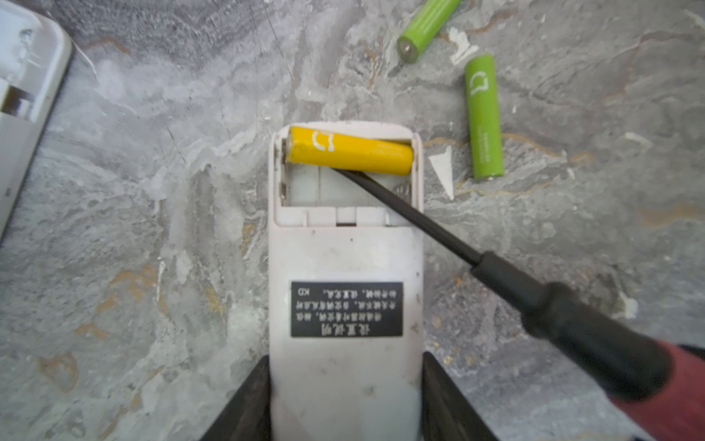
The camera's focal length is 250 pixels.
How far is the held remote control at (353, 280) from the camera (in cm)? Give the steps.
Actual size: about 5.2 cm
Opposite edges: (268, 280), (423, 280)
Apparent size = 423 - 268 = 155 px
Depth = focal length * actual size / apparent size = 250 * 5.2 / 155 = 8.4 cm
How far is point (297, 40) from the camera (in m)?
0.100
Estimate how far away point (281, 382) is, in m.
0.081
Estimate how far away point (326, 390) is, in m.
0.081
